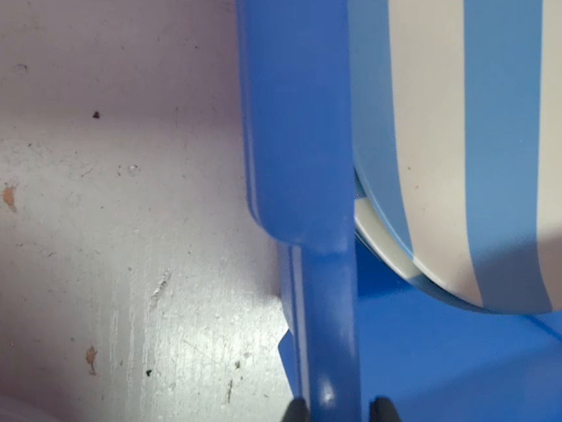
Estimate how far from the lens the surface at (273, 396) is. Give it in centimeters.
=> Close to 20.7 centimeters.
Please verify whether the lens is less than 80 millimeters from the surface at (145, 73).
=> No
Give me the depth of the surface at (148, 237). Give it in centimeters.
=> Around 17.7 centimeters.
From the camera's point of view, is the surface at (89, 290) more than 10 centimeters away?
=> Yes
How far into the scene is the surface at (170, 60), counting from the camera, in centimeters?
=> Its depth is about 16.4 centimeters.
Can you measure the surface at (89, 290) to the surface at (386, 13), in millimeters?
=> Approximately 141 millimeters.
